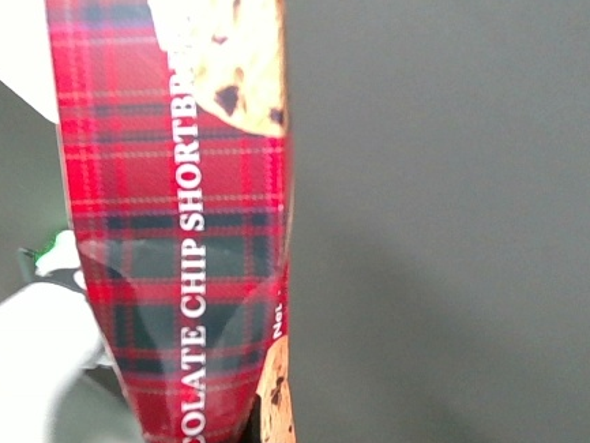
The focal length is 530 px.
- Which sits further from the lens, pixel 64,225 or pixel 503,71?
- Pixel 64,225.
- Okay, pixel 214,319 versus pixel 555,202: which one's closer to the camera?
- Pixel 214,319.
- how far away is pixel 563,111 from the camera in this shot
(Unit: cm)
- 53.2 centimeters.
